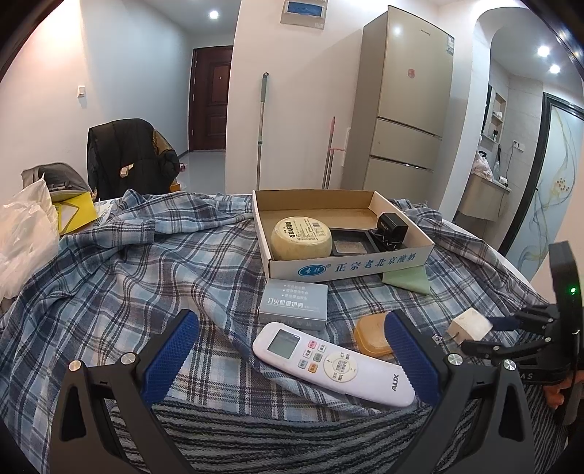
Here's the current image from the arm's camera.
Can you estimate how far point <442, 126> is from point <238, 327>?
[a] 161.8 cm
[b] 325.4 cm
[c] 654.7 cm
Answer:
[a]
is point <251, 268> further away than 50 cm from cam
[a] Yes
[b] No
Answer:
[b]
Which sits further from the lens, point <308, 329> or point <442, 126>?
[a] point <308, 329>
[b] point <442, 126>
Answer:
[b]
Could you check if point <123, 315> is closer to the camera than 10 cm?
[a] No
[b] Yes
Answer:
[a]
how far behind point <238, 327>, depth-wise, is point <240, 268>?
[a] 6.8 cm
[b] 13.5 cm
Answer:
[a]
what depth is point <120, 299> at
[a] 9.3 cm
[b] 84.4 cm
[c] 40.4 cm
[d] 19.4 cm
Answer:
[d]
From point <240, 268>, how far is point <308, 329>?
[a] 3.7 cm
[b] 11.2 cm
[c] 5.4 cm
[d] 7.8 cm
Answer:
[b]
